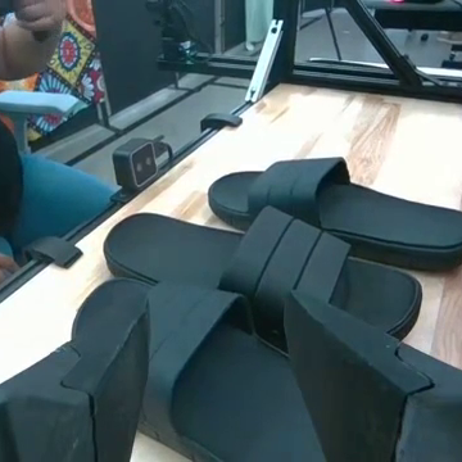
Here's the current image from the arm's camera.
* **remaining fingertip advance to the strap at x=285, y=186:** 27.5 centimeters
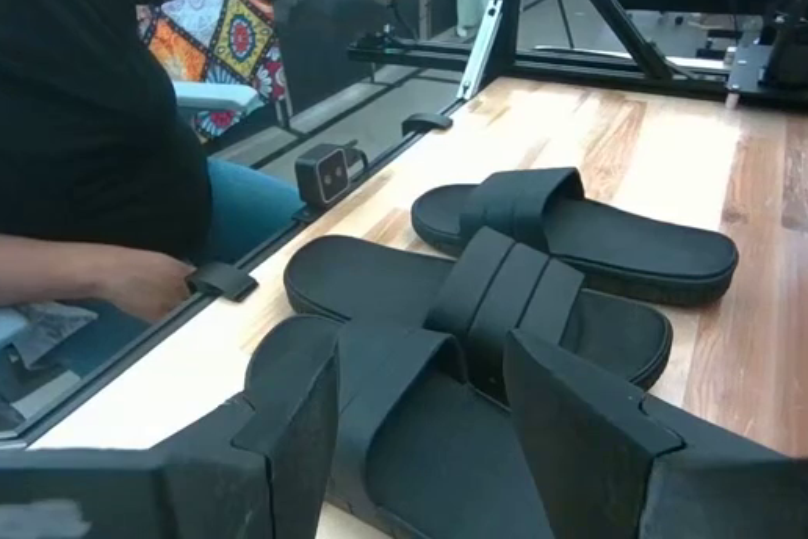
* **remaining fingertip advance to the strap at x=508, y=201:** 27.6 centimeters
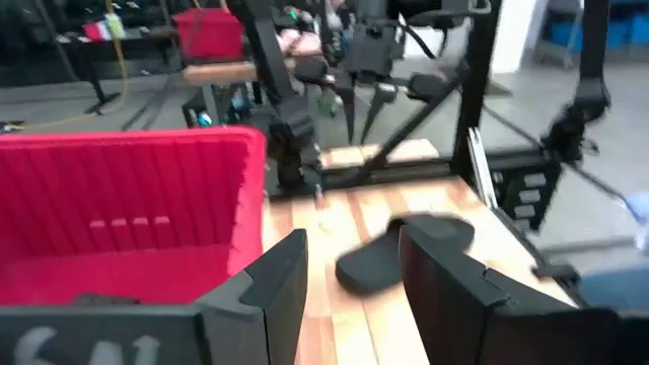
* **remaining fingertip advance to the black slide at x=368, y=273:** 29.3 centimeters
